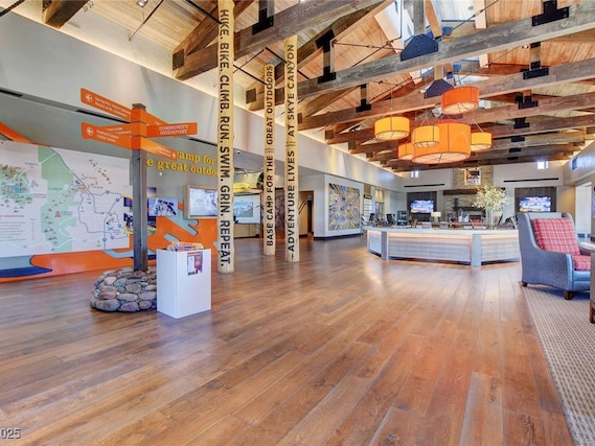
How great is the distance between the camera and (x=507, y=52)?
7.05 meters

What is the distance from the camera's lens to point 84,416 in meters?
1.57

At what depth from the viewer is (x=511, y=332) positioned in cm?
277

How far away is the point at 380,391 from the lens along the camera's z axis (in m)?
1.82

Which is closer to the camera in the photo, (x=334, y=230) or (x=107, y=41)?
(x=107, y=41)

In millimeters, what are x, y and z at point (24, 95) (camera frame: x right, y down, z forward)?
(-4171, -1948, 4648)

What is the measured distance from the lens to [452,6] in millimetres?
6519

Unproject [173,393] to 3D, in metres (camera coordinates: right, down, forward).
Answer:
(-0.73, 1.00, 1.79)

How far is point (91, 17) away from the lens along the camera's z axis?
17.5 ft

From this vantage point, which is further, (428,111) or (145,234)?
(428,111)

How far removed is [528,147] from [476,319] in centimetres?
1556

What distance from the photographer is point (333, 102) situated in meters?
9.70

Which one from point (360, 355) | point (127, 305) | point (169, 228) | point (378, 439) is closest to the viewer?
point (378, 439)

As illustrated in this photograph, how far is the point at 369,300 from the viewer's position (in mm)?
3829

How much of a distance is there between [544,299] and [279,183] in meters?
11.2

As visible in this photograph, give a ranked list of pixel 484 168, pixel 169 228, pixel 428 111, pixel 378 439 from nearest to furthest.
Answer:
pixel 378 439
pixel 169 228
pixel 428 111
pixel 484 168

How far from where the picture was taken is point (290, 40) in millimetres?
6999

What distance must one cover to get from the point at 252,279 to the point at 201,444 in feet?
12.2

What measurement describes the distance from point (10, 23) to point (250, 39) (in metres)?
3.61

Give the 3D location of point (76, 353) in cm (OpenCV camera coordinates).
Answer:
(-168, 99, 231)

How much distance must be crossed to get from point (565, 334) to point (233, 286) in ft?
12.5

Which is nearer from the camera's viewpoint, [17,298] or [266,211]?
[17,298]

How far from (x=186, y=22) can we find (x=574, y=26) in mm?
6776
